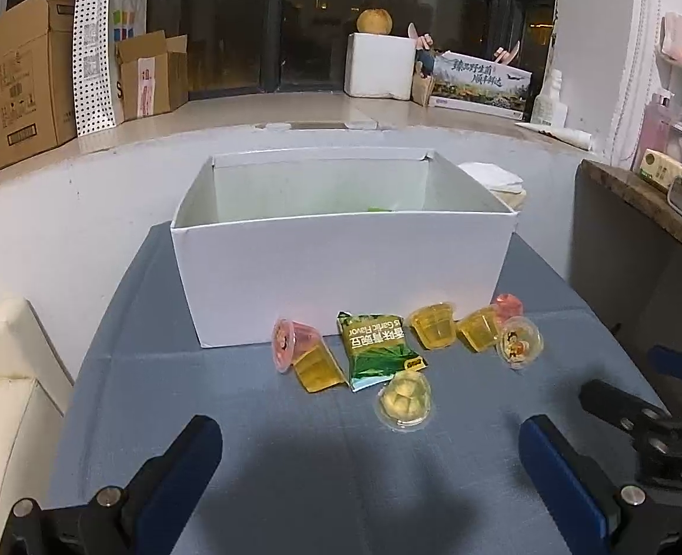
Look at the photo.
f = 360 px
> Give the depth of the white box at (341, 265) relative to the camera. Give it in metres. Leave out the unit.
0.285
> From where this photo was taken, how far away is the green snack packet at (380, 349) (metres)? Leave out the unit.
0.291
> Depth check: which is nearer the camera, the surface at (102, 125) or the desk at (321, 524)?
desk at (321, 524)
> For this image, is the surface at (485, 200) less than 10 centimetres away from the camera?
no
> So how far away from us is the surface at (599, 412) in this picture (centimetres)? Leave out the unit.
14.4
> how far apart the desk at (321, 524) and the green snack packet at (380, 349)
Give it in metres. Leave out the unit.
0.148
